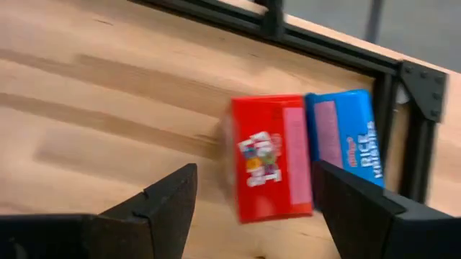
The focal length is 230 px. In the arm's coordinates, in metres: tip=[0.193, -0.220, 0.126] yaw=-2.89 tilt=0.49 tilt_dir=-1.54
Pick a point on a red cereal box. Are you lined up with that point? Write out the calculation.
Red cereal box: at (273, 157)
Spot straight below the gripper: (250, 167)
Offset right in the image ~ 0.013 m
Offset up in the image ~ 0.005 m
Image right, in the arm's axes = (cos(yaw), sin(yaw)) = (cos(-2.89), sin(-2.89)) = (-0.969, -0.249)
Image up, in the arm's axes = (-sin(yaw), cos(yaw)) = (0.249, -0.969)
Move = offset right * image right + offset up * image up = 0.013 * (-0.969, -0.249) + 0.005 * (0.249, -0.969) = (-0.011, -0.008) m
New position = tip + move = (0.193, -0.220) + (-0.011, -0.008) = (0.182, -0.228) m
Length of the move = sqrt((-0.011)**2 + (-0.008)**2) = 0.014 m
Lined up (within 0.02 m)? 0.014 < 0.02, so yes
